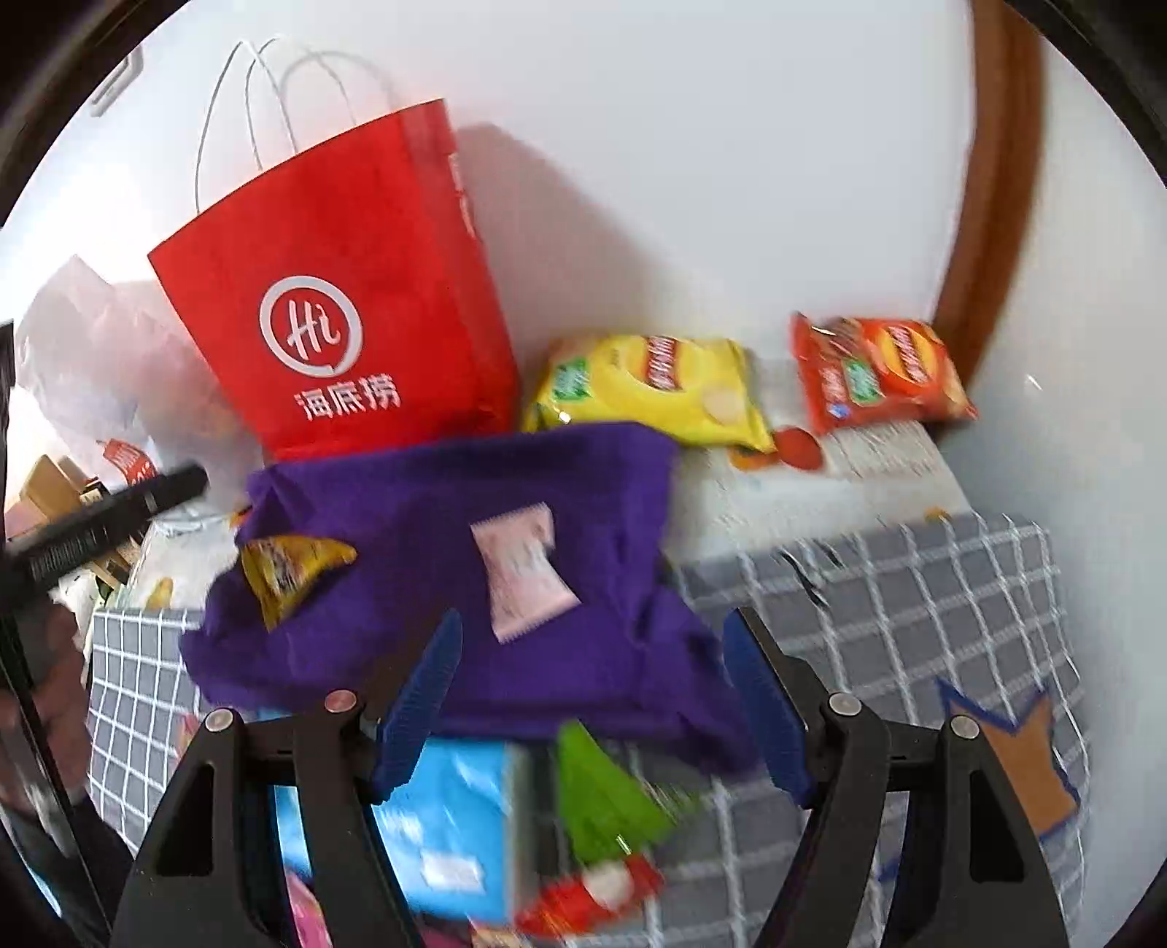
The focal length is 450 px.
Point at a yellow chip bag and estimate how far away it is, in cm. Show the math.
Location: (686, 389)
Edge pixels: (546, 377), (748, 396)
Span in pixels = √((748 - 546)² + (396 - 377)²) = 203 px
True span ≈ 16.0 cm
Depth = focal length · true span / span in pixels = 450 · 16.0 / 203 = 35.5 cm
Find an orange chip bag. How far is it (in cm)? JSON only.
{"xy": [865, 370], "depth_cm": 33.3}
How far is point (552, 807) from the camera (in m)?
0.196
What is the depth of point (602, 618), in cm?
25.6
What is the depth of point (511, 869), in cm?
13.9
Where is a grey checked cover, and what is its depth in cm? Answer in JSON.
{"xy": [954, 600], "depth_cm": 23.3}
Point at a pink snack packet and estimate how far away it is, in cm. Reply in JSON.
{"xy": [529, 593], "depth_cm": 26.1}
